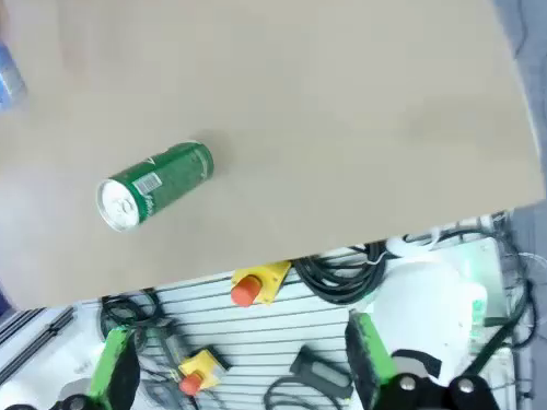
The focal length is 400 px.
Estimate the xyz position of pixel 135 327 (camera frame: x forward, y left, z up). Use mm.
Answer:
(856, 324, -287)

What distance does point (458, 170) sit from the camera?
0.336 m

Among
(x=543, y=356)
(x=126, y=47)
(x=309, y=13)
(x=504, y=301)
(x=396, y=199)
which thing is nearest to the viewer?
(x=309, y=13)

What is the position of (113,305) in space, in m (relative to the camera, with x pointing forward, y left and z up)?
(0.867, 0.382, -0.239)

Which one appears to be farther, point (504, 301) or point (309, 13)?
point (504, 301)

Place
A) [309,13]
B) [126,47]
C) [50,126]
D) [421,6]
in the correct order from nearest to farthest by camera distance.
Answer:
1. [421,6]
2. [309,13]
3. [126,47]
4. [50,126]

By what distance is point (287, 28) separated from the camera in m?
0.346

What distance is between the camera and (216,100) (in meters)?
0.407

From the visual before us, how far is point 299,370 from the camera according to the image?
0.671 m

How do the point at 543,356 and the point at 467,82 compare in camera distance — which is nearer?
the point at 467,82

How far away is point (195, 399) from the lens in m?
0.909

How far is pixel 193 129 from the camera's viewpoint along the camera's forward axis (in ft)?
1.417

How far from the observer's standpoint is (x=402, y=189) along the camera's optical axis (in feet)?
1.204

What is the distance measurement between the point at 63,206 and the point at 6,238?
12.17 inches

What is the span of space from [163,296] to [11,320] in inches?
40.63

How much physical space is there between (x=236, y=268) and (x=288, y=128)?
0.654 ft

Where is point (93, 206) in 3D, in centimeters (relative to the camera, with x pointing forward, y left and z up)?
(56.2, 27.5, 0.0)

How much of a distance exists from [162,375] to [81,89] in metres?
0.734

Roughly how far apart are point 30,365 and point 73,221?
44.64 inches

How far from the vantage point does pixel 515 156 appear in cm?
30.8

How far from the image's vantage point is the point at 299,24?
13.39 inches

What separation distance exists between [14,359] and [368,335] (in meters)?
1.664

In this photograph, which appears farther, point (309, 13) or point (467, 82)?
point (309, 13)
